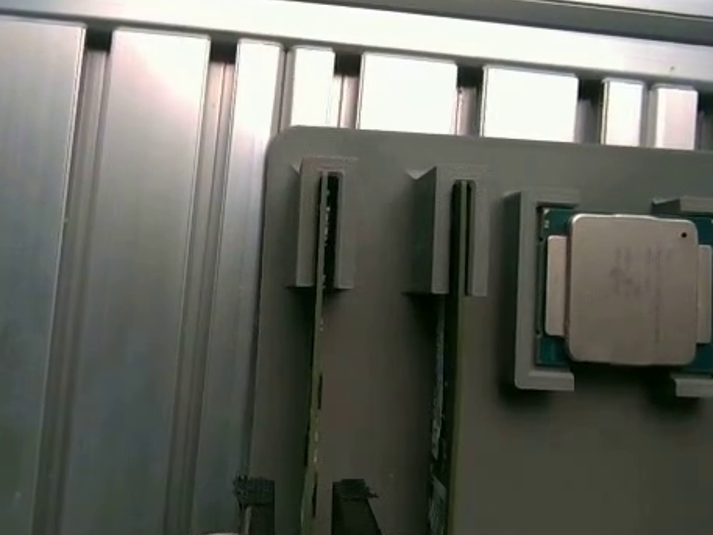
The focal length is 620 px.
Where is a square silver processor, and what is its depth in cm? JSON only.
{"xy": [634, 262], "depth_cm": 17.3}
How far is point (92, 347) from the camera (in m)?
0.19
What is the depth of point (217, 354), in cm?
18.8
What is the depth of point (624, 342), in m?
0.17
